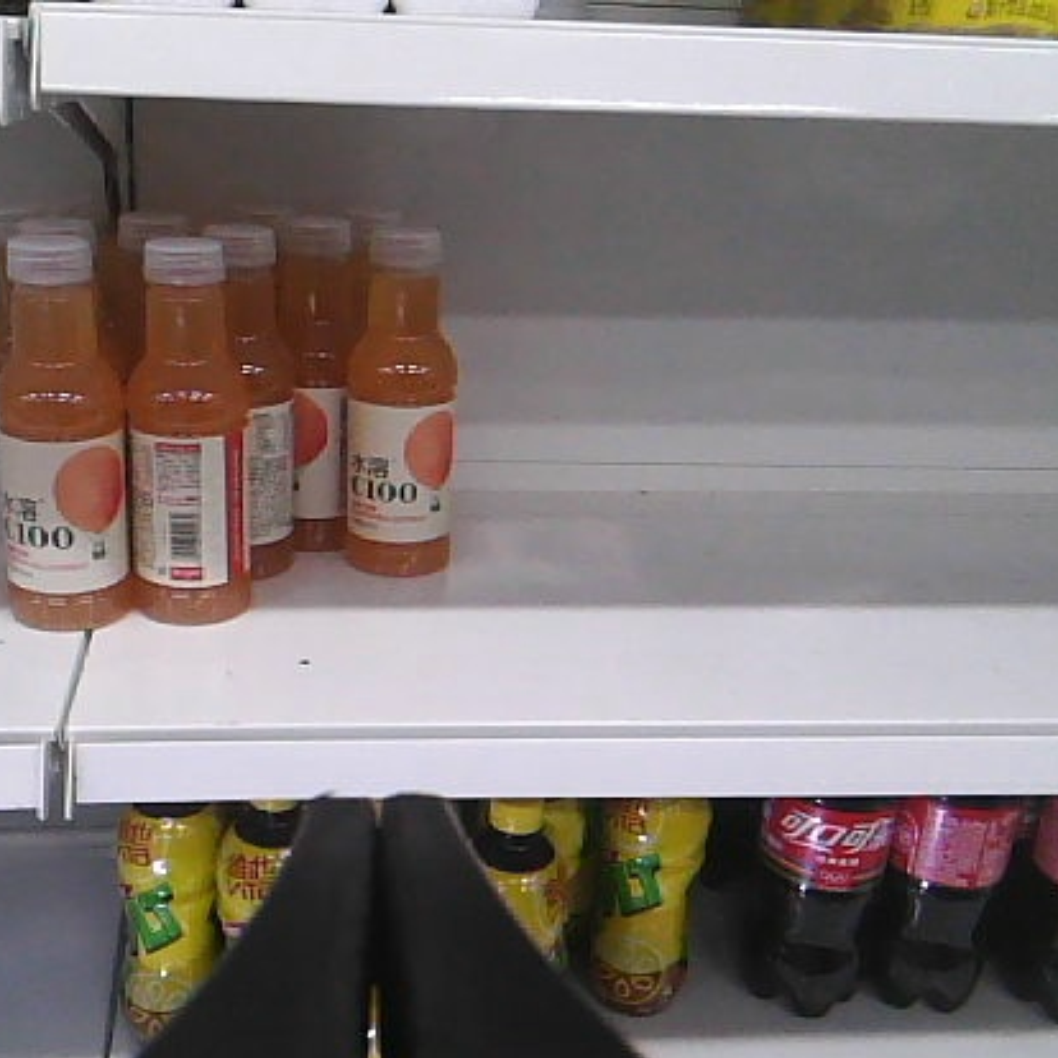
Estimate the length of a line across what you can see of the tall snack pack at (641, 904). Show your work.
Actual size ≈ 5.7 cm
Edge pixels: (597, 900), (686, 909)
Apparent size = √((686 - 597)² + (909 - 900)²) = 89 px
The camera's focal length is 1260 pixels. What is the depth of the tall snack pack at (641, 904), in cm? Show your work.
Distance = focal length × actual size / apparent size = 1260 × 5.7 / 89 = 80.7 cm
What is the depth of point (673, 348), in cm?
87.5
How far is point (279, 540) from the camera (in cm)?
73.6
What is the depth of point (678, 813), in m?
0.772
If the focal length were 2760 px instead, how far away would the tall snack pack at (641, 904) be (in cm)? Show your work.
Distance = focal length × actual size / apparent size = 2760 × 5.7 / 89 = 176.8 cm
